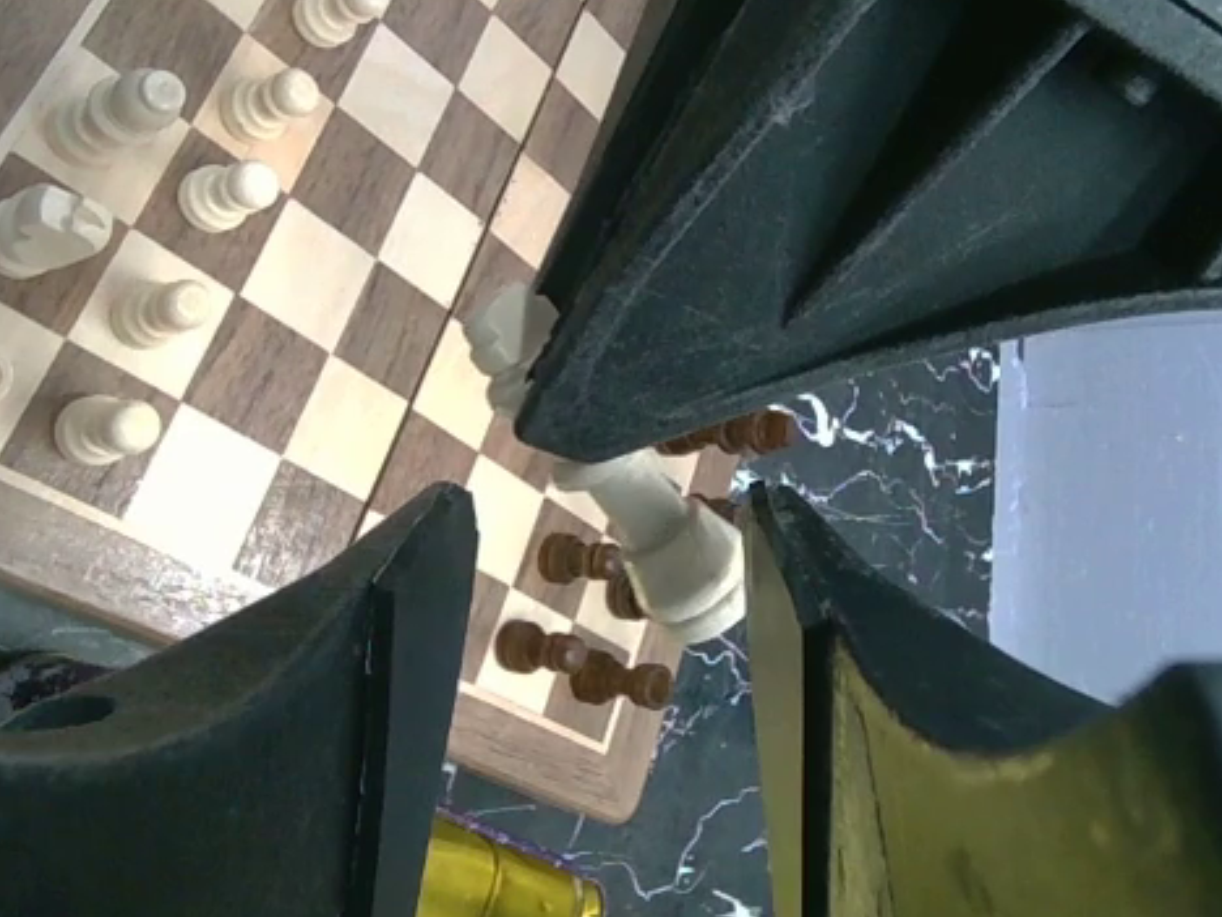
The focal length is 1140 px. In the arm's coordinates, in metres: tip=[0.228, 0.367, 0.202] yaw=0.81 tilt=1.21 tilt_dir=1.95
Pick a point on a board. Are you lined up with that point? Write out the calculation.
Board: at (314, 395)
Where the gripper would land if lowered vertically: (94, 518)
Gap right in the image ~ 0.054 m
Gap up in the image ~ 0.033 m
Image right, in the arm's axes = (cos(yaw), sin(yaw)) = (cos(0.81), sin(0.81)) = (0.689, 0.724)
Image up, in the arm's axes = (-sin(yaw), cos(yaw)) = (-0.724, 0.689)
Move = gap right * image right + gap up * image up = 0.054 * (0.689, 0.724) + 0.033 * (-0.724, 0.689) = (0.013, 0.062) m
New position = tip + move = (0.228, 0.367) + (0.013, 0.062) = (0.241, 0.429) m
Distance to move = sqrt(0.013**2 + 0.062**2) = 0.063 m
Lined up (within 0.02 m)? 0.063 >= 0.02, so no
